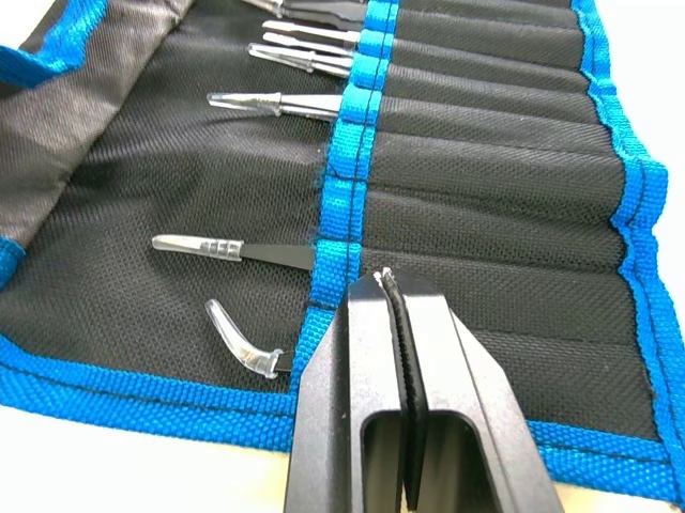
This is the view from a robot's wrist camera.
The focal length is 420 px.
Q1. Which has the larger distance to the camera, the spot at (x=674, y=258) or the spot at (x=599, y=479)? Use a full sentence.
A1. Between the spot at (x=674, y=258) and the spot at (x=599, y=479), the greater distance from the camera belongs to the spot at (x=674, y=258).

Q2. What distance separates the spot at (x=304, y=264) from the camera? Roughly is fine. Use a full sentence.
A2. From where the picture was taken, the spot at (x=304, y=264) is about 11cm away.

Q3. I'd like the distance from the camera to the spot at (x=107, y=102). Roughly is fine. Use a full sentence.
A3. Seen from the camera, the spot at (x=107, y=102) lies at a depth of 13cm.

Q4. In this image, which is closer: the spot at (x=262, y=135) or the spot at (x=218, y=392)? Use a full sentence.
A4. Between the spot at (x=262, y=135) and the spot at (x=218, y=392), the one more in the foreground is the spot at (x=218, y=392).

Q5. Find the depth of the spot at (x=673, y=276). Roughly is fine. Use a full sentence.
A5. The distance from the camera to the spot at (x=673, y=276) is 11cm.

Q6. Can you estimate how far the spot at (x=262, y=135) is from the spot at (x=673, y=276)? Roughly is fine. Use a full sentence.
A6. Taking depth into account, the spot at (x=673, y=276) and the spot at (x=262, y=135) are 12cm apart.

